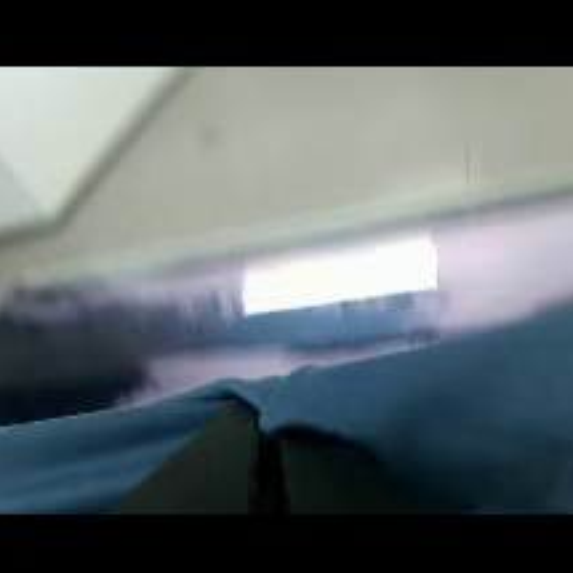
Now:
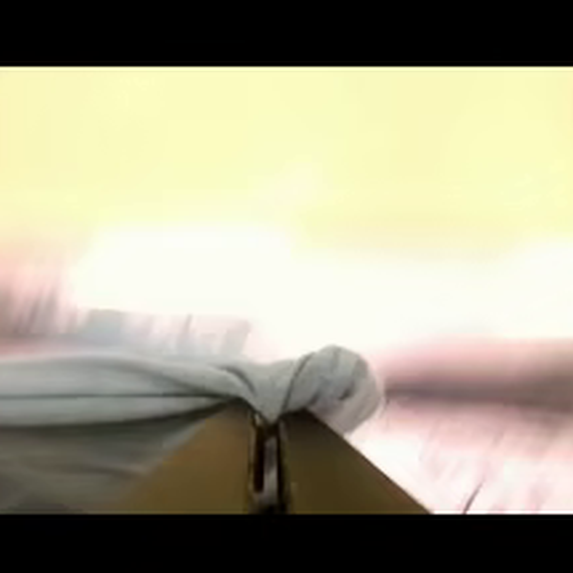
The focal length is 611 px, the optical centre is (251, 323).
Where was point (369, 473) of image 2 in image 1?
on the gripper
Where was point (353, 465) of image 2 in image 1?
on the gripper
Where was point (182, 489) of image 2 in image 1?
on the gripper
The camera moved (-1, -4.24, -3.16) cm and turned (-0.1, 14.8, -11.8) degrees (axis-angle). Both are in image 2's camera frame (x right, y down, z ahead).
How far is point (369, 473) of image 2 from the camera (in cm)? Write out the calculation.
In image 1: it moves with the camera, so can't triangulate
Depth ≈ 13.0 cm
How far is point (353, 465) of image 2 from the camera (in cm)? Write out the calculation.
In image 1: it moves with the camera, so can't triangulate
Depth ≈ 14.1 cm
